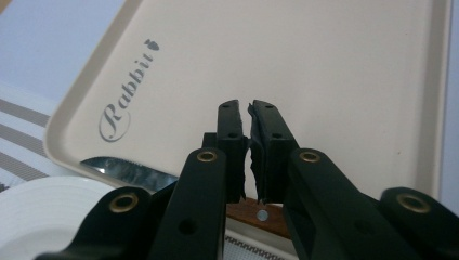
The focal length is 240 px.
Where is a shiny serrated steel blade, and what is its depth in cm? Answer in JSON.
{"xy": [127, 170], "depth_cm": 16.8}
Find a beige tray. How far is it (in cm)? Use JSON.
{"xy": [340, 60], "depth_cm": 16.7}
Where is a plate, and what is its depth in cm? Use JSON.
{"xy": [47, 205], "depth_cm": 14.2}
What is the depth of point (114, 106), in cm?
19.9
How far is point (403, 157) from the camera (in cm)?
13.4
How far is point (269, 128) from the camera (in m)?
0.09
